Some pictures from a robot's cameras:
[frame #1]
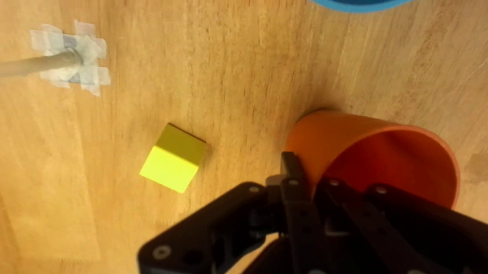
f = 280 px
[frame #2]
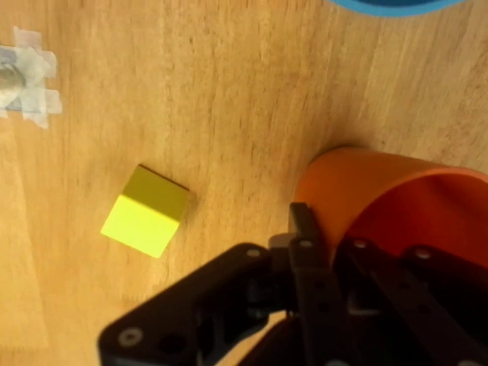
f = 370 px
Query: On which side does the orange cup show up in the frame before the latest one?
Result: right
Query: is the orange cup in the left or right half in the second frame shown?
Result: right
